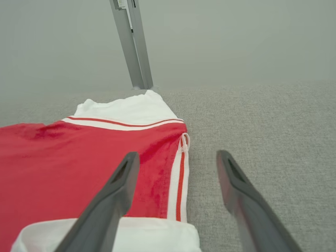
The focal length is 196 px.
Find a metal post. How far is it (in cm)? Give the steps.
Pixel: (132, 43)
Edge pixels: (121, 45), (145, 41)
Size in pixels = sqrt((145 - 121)^2 + (45 - 41)^2) = 24 px
Actual size: about 7.6 cm
Depth = focal length * actual size / size in pixels = 196 * 7.6 / 24 = 62.1 cm
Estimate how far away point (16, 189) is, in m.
0.19
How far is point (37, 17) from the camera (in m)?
0.57
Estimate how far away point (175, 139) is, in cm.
20.8
